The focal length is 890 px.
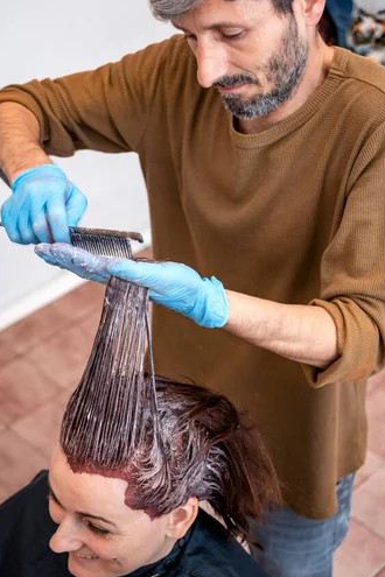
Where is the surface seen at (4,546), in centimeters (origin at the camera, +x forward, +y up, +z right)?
(188, -54, -40)

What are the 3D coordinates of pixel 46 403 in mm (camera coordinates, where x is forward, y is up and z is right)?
(3142, -405, -514)

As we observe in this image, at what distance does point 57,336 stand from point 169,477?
196cm

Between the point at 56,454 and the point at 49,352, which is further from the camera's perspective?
the point at 49,352

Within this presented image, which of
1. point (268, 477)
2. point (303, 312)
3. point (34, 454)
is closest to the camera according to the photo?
point (303, 312)

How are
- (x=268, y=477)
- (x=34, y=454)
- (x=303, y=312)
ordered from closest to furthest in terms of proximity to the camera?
(x=303, y=312), (x=268, y=477), (x=34, y=454)

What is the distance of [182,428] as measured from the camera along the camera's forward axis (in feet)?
5.18

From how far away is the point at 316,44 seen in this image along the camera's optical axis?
1.54m

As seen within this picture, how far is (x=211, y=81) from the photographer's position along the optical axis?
1.47m

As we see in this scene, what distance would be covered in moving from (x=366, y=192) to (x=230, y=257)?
361 millimetres

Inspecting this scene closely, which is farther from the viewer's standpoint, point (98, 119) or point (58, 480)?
point (98, 119)

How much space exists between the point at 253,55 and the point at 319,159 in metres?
0.22

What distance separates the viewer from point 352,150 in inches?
58.3

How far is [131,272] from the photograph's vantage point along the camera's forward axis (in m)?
1.28

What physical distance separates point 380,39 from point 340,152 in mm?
2517

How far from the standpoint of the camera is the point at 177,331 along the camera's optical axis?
6.26ft

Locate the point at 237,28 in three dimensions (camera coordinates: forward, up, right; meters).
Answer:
(1.41, 0.41, 0.07)

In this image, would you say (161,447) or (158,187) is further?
(158,187)

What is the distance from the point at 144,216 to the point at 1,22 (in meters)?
1.12

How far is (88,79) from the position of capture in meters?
1.84

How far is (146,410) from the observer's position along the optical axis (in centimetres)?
147

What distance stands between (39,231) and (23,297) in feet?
6.67

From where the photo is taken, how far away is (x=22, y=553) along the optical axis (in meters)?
1.84
